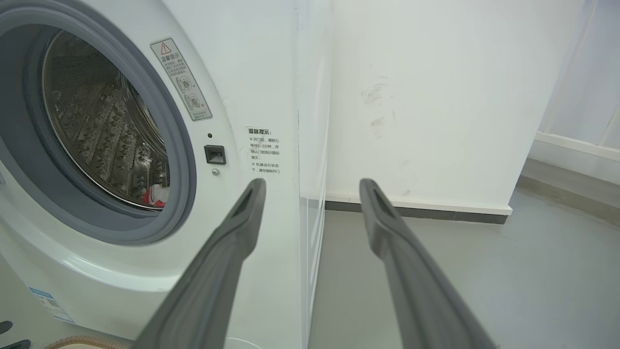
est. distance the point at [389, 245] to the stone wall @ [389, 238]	not visible
white wall pixel	[435, 97]
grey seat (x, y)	no grey seat in this image
the point at [242, 245] depth from viewpoint	8cm
